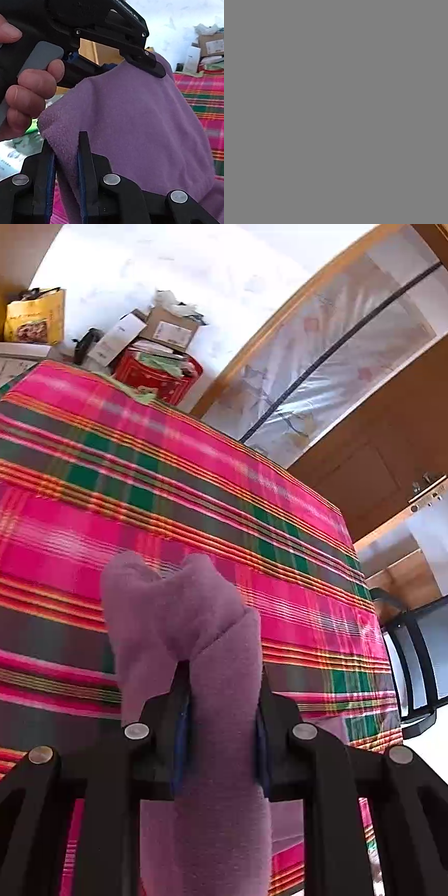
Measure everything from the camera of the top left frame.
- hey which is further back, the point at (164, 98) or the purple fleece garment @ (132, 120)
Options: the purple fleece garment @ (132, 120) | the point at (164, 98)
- the point at (164, 98)
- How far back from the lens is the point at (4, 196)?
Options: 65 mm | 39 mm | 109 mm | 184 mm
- 65 mm
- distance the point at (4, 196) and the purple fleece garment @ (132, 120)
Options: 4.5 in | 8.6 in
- 4.5 in
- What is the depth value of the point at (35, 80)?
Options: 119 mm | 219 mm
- 119 mm
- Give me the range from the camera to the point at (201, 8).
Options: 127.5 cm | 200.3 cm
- 127.5 cm
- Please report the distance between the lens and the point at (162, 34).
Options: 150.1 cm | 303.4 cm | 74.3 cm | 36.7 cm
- 150.1 cm
